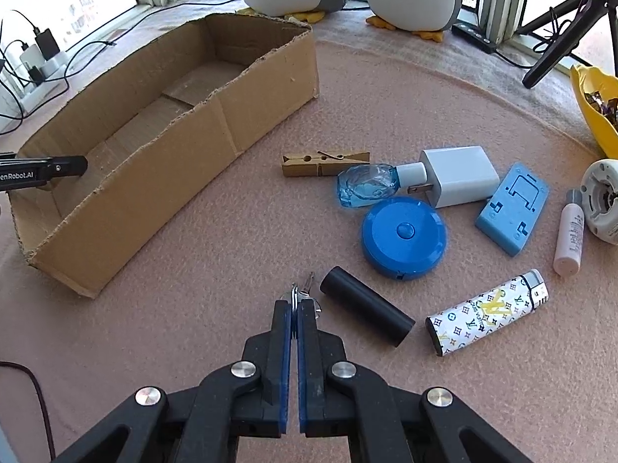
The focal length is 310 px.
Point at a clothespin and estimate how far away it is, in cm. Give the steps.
Position in the image: (325, 162)
Edges: (280, 164), (368, 162)
Span in pixels = √((368 − 280)² + (164 − 162)²) = 88 px
Real span ≈ 5.8 cm
Distance from the camera = focal length × real span ÷ span in pixels = 310 × 5.8 ÷ 88 = 20.4 cm
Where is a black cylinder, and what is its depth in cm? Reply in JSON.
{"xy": [367, 312], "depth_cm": 14.4}
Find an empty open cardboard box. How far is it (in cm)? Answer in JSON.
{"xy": [242, 117], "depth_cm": 19.6}
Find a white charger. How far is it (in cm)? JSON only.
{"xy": [458, 175], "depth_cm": 16.6}
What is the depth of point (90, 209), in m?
0.141
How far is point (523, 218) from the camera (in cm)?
16.1
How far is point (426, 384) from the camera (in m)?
0.131
